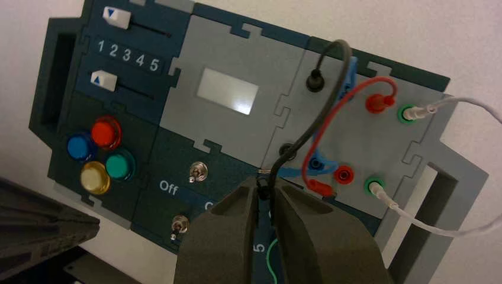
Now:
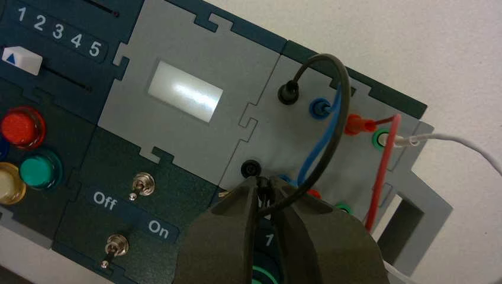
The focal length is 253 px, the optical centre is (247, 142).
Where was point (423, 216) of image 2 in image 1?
[457, 184]
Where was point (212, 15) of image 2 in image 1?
[244, 24]
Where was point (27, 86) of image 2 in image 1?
[107, 100]
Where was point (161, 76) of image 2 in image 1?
[206, 80]
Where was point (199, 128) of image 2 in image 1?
[240, 120]
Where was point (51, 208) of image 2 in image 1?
[128, 196]
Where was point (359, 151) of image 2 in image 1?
[385, 127]
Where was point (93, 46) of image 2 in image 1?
[153, 63]
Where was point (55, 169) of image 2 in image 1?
[130, 164]
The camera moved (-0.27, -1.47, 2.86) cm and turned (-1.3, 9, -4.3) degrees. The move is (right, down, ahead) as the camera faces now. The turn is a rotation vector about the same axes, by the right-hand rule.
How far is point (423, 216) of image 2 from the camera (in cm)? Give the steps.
In image 1: (457, 184)
Lens distortion: small
Corrected for the turn = (457, 184) rotated by (1.3, -9, 4.3) degrees = (394, 187)
Disparity in x = 394 - 423 = -29 px
Pixels from centre = 394 - 247 = 147 px
Depth = (focal length × move right - pixels from centre × move ahead) / disparity = (253 × (-0.27) - 147 × 2.86) / (-29) = (-68.31 - 420.42) / (-29) = -488.73 / (-29) = 16.9 cm
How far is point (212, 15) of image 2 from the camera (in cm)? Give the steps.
In image 1: (244, 24)
Lens distortion: small
Corrected for the turn = (244, 24) rotated by (1.3, -9, 4.3) degrees = (213, 14)
Disparity in x = 213 - 212 = 1 px, too small to triangulate
Depth ≈ 16.6 cm
